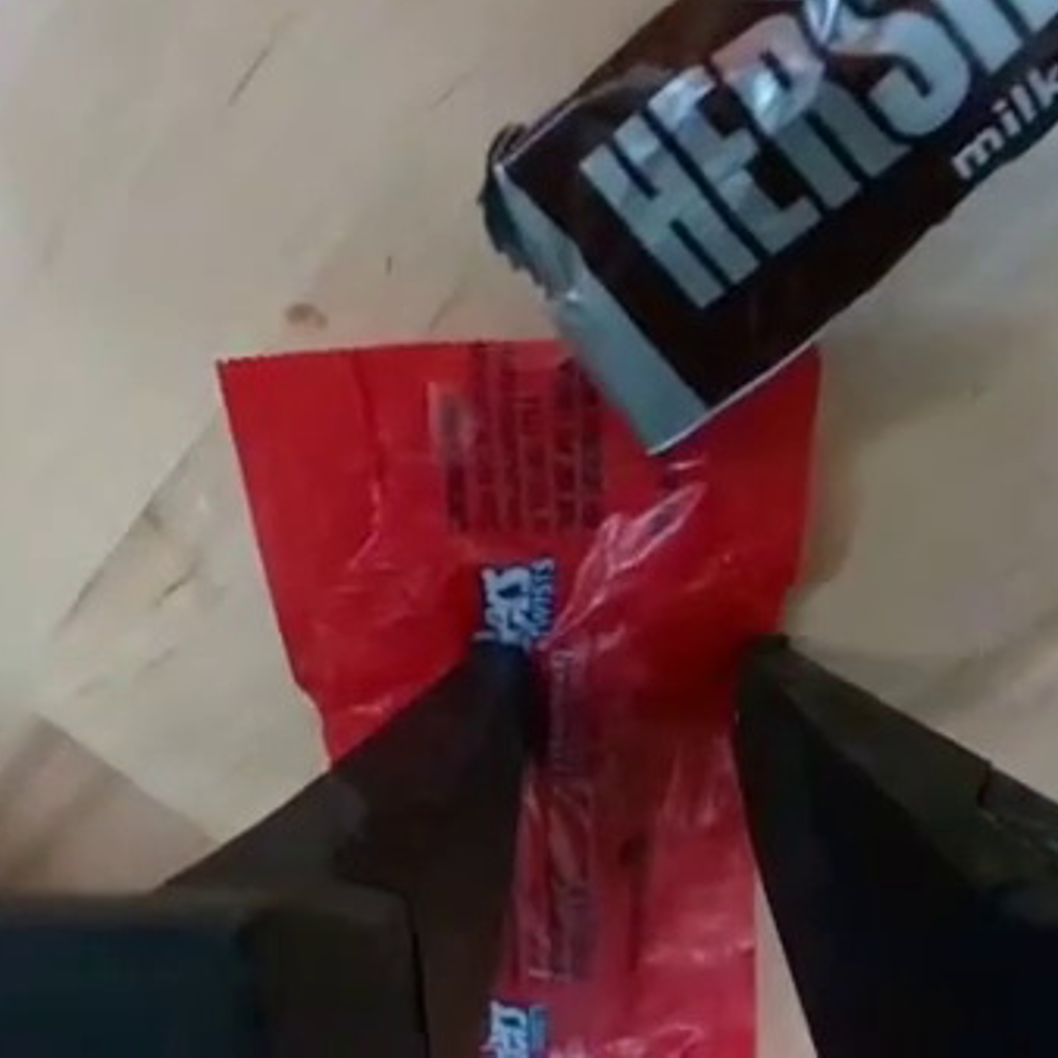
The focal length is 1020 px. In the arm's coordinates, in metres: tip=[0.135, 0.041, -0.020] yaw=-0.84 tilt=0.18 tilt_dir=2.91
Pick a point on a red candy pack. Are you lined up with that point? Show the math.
Red candy pack: pixel (471, 511)
Where the gripper would land: (631, 681)
Gap right in the picture ≈ -0.015 m
Gap up in the picture ≈ 0.023 m
Picture right, in the arm's axes = (cos(yaw), sin(yaw)) = (cos(-0.84), sin(-0.84)) = (0.667, -0.745)
Picture up, in the arm's axes = (-sin(yaw), cos(yaw)) = (0.745, 0.667)
Move = gap right × picture right + gap up × picture up = -0.015 × (0.667, -0.745) + 0.023 × (0.745, 0.667) = (0.007, 0.027) m
Target = tip + move = (0.135, 0.041) + (0.007, 0.027) = (0.142, 0.068) m
Distance to move = √(0.007² + 0.027²) = 0.028 m
Lined up (within 0.02 m)? 0.028 ≥ 0.02, so no
